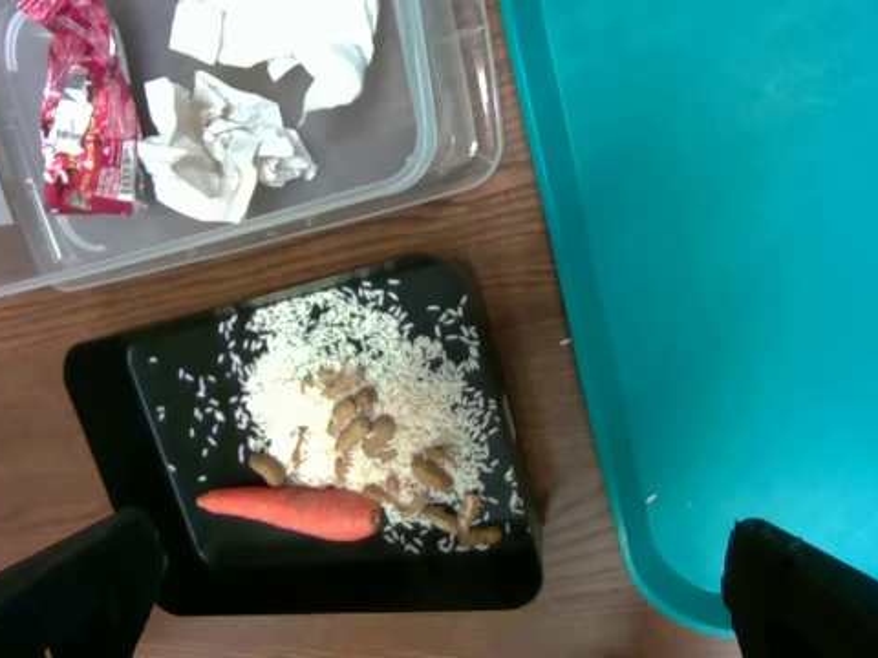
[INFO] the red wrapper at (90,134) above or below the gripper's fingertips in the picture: Above
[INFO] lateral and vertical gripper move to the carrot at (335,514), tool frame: Left by 6 centimetres / down by 18 centimetres
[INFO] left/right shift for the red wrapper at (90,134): Left by 20 centimetres
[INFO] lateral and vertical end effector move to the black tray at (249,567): Left by 13 centimetres / down by 25 centimetres
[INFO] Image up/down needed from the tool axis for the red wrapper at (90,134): Up
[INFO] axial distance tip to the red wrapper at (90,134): 27 centimetres
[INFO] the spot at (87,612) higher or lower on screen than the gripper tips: Lower
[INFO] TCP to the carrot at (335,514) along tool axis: 19 centimetres
